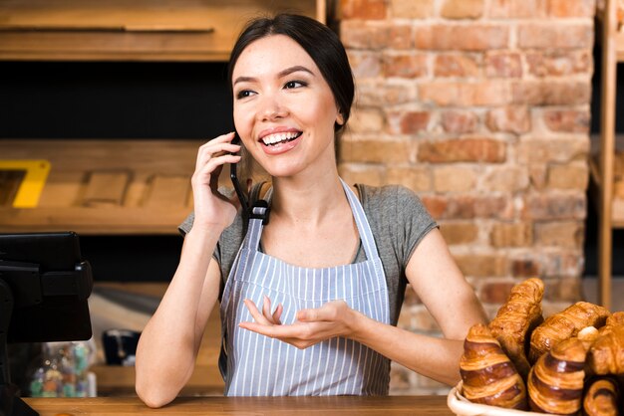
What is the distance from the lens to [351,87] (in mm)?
1780

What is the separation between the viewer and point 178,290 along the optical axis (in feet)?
5.21

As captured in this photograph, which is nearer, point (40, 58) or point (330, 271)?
point (330, 271)

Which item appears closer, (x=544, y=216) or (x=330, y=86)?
(x=330, y=86)

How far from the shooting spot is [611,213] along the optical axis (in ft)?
8.50

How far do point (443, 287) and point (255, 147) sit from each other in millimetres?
459

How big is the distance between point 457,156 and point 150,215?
3.12ft

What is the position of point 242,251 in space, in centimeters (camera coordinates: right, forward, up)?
(-14, 175, -9)

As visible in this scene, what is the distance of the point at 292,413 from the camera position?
4.76 feet

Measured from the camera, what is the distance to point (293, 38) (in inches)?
66.5

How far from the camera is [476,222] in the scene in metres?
2.60

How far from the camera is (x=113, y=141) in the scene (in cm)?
298

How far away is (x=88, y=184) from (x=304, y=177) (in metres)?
1.29

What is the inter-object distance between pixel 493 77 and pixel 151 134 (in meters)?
1.23

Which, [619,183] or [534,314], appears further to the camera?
[619,183]

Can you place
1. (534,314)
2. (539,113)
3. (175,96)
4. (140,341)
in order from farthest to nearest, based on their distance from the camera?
(175,96)
(539,113)
(140,341)
(534,314)

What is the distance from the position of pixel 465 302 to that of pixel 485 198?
944 millimetres

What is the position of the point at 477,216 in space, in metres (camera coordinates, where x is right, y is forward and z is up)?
(0.50, 2.60, -0.03)

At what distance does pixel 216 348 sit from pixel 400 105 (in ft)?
3.09

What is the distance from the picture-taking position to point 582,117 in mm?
2555

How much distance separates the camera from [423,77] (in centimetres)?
255

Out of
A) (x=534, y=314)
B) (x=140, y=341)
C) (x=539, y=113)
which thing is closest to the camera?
(x=534, y=314)

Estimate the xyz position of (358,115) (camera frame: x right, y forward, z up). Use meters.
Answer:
(0.14, 2.56, 0.27)
